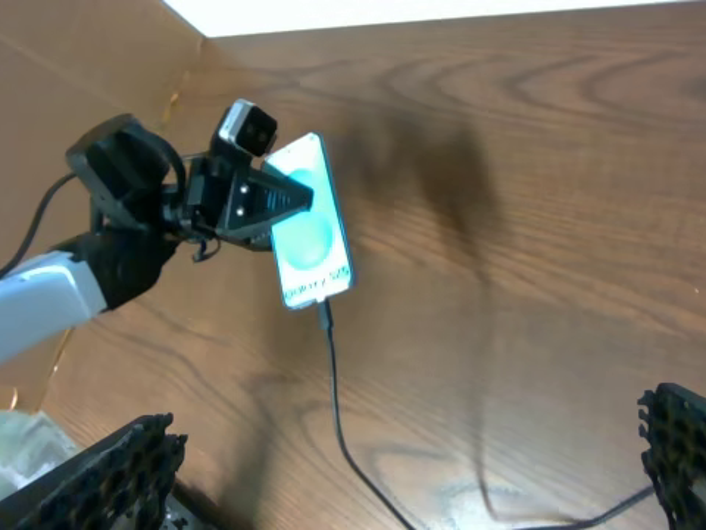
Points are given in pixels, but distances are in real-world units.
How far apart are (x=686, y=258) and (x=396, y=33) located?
1.644 ft

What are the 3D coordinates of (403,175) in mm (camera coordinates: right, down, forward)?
(67, -115, 614)

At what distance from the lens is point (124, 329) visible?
86.5cm

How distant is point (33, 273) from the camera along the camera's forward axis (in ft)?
1.261

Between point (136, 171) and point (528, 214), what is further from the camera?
point (528, 214)

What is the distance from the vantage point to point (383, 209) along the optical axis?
618 millimetres

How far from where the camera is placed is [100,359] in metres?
0.878

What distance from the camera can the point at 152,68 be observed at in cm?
94.7

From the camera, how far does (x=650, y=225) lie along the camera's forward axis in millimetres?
433

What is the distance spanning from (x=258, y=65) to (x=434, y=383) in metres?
0.655

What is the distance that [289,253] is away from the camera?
40.8cm

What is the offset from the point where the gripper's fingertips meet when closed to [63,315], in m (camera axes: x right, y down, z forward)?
(-0.237, 0.006, 0.303)

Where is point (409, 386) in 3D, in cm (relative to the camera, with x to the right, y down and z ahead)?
(6.4, 13.5, 52.8)

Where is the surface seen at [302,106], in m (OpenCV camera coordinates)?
(-0.079, -0.252, 0.767)

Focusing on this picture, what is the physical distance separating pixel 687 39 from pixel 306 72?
535 mm

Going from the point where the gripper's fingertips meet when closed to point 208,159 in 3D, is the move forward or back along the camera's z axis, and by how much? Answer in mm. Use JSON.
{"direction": "forward", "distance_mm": 325}

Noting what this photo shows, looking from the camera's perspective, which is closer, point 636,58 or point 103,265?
point 103,265

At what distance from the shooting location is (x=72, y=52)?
33.53 inches

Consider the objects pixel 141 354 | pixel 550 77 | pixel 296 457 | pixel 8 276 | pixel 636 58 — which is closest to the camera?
pixel 8 276

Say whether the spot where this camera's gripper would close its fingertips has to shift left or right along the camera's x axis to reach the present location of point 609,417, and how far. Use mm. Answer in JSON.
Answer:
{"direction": "right", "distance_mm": 223}

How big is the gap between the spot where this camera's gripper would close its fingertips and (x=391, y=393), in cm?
45.8

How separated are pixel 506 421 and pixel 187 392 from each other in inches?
18.87

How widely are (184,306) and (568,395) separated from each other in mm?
592

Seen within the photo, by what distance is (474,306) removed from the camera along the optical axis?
511 mm

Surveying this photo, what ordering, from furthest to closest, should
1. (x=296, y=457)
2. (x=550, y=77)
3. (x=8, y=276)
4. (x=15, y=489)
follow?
1. (x=15, y=489)
2. (x=296, y=457)
3. (x=550, y=77)
4. (x=8, y=276)

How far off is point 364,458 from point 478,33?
54.7 centimetres
